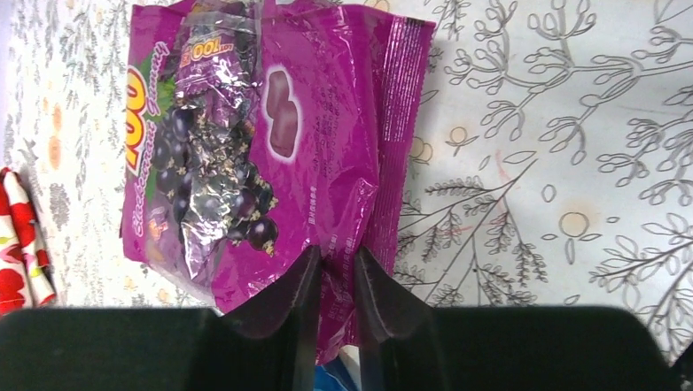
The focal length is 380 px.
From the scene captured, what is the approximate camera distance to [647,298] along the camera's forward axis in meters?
0.12

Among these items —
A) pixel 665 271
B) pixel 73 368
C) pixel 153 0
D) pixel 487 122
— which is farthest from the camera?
pixel 153 0

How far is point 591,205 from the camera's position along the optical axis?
0.13m

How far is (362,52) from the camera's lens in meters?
0.12

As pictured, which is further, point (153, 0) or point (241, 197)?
point (153, 0)

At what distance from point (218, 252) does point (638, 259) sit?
0.511 ft

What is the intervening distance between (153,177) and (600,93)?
0.605 feet

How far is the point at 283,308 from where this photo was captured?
0.08 m

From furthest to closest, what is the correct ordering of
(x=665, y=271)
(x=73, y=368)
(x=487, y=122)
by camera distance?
(x=487, y=122), (x=665, y=271), (x=73, y=368)

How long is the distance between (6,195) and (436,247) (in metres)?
0.53

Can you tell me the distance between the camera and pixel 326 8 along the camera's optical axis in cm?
12.8

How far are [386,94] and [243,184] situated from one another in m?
0.07

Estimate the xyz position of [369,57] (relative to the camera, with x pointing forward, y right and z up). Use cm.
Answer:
(12.4, 0.7, 4.5)

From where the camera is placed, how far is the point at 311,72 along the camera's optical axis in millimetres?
134

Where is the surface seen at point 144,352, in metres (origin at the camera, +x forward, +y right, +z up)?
(0.030, -0.016, -0.013)

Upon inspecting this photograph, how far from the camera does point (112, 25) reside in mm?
326

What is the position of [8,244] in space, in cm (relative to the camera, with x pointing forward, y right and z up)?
(43.3, -39.0, -5.7)

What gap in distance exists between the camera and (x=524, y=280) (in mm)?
147

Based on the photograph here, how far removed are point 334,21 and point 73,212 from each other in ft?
1.35

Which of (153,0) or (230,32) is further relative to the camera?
(153,0)

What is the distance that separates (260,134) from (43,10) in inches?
17.06

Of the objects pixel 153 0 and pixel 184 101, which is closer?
pixel 184 101

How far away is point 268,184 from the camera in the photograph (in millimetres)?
152
